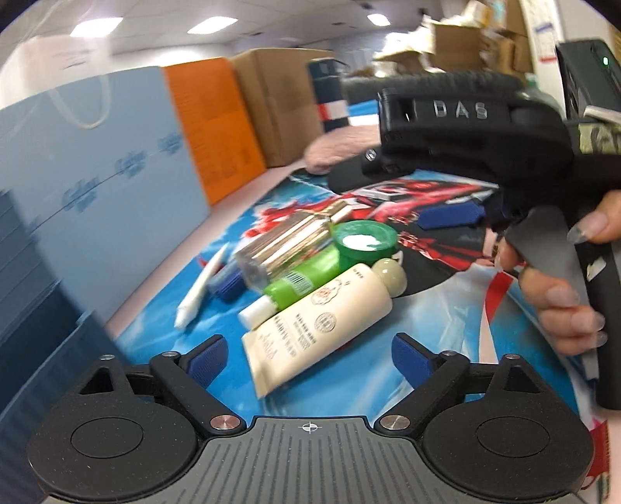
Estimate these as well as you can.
the depth at the point at (303, 212), in cm?
27.8cm
Which is at a greater distance from the camera, the point at (240, 32) or the point at (145, 240)?
the point at (240, 32)
How far is the point at (261, 32) from where the picture was taken, in cm?
438.8cm
The point at (365, 435) is it farther from camera than the point at (103, 263)?
no
What depth does the camera see the point at (107, 232) at, in cm?
27.5cm
